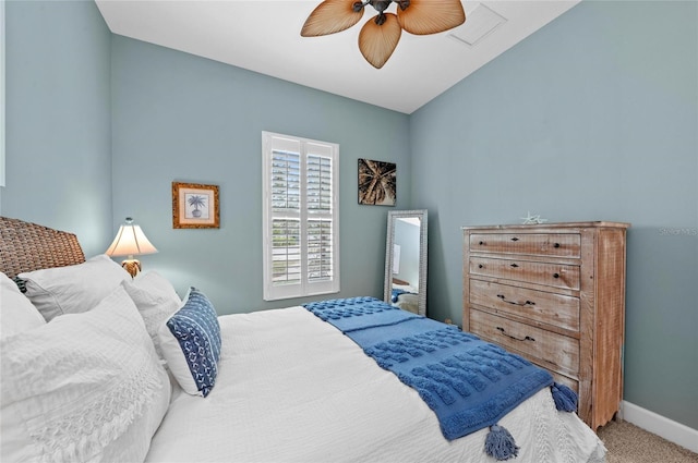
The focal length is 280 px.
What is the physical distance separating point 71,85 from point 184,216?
1.17m

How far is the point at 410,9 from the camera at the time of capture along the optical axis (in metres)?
1.49

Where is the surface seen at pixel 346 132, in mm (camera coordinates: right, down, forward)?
(-32, -1183, 3361)

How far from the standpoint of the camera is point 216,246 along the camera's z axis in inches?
106

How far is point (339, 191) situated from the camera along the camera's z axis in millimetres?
3316

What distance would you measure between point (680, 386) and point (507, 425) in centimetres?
151

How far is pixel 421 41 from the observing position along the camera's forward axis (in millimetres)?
2393

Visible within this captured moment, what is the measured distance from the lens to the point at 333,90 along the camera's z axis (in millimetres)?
3229

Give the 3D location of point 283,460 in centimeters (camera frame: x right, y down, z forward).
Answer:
(-17, 58, 72)

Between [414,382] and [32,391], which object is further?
[414,382]

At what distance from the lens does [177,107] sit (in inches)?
99.8

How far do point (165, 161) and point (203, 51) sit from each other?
41.9 inches

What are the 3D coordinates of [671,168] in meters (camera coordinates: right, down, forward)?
(1.91, -0.37, 1.67)

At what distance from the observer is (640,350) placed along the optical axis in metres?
1.79

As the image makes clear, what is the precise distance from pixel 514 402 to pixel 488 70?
2868mm

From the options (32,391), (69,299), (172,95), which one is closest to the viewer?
(32,391)

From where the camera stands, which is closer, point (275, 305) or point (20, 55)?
point (20, 55)

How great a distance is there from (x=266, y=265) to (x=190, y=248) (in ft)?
2.32

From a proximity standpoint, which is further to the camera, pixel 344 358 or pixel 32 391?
pixel 344 358

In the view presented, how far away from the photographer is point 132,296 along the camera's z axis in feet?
3.92

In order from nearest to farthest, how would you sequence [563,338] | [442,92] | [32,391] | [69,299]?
[32,391] < [69,299] < [563,338] < [442,92]

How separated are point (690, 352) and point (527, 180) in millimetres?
1457

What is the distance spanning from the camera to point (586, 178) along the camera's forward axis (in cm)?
204
